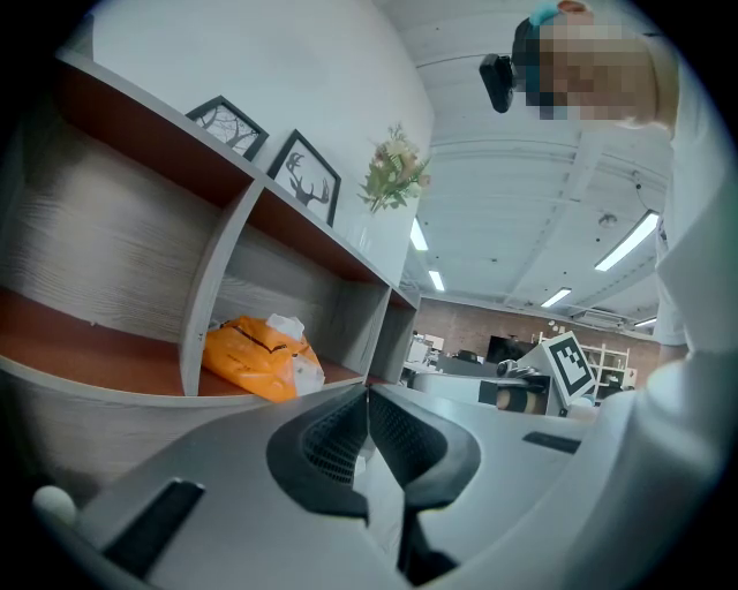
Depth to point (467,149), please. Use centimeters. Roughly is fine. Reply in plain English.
The depth of point (467,149) is 130 cm.
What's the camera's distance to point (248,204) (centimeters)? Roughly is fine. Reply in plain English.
The estimated depth of point (248,204) from the camera is 13 cm.
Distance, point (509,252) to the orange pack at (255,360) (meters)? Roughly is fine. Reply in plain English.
The distance separating point (509,252) and the orange pack at (255,360) is roughly 3.46 m.
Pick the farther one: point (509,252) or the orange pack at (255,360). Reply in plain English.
Between point (509,252) and the orange pack at (255,360), the one lying at greater depth is point (509,252).
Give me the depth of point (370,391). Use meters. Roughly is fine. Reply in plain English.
Point (370,391) appears at a camera distance of 0.10 m.
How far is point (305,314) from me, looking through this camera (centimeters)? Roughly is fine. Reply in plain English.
Relative to the camera, point (305,314) sits at a depth of 37 cm.
